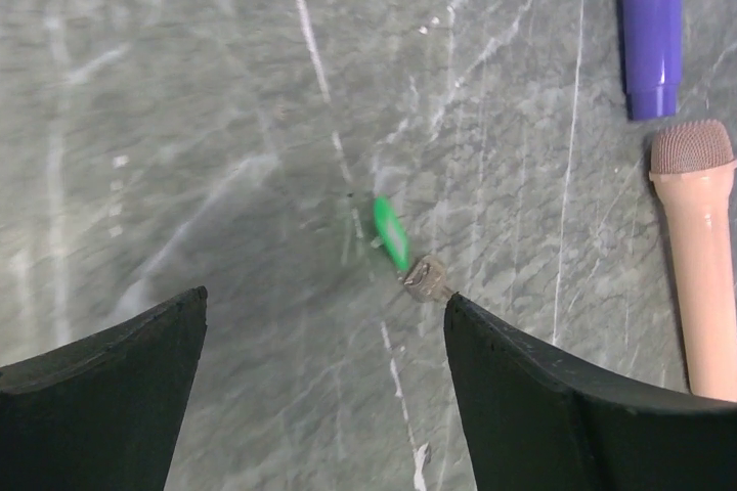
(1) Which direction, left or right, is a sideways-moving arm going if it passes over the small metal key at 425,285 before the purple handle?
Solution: Right.
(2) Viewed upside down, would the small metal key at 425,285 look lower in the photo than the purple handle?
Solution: No.
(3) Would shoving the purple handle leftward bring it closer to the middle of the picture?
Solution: Yes.
